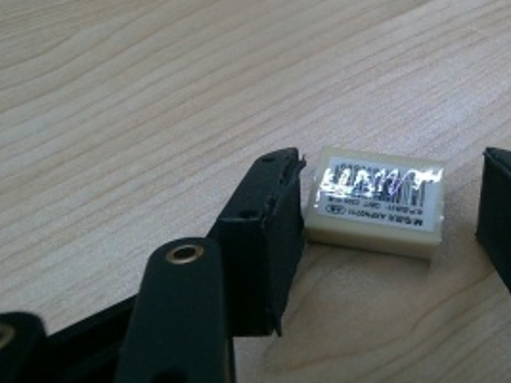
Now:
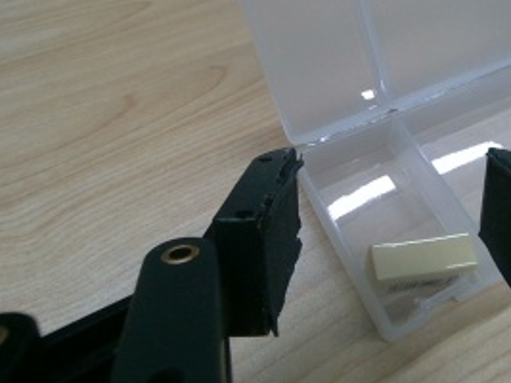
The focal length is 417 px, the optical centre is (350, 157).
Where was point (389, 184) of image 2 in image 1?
out of view
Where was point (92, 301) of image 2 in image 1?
out of view
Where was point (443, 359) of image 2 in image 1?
[449, 2]
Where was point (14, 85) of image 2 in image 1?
out of view
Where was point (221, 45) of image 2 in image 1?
out of view
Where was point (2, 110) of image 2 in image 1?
out of view
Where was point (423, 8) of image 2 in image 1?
out of view
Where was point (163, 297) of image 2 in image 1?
on the gripper
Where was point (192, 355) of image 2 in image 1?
on the gripper
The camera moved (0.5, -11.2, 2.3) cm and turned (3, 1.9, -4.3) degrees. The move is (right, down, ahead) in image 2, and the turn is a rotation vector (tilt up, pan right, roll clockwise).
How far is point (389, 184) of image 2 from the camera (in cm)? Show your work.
Same point in image 1: out of view, so can't triangulate
Depth ≈ 16.7 cm
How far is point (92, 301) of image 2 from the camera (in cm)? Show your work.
Same point in image 1: out of view, so can't triangulate
Depth ≈ 13.7 cm
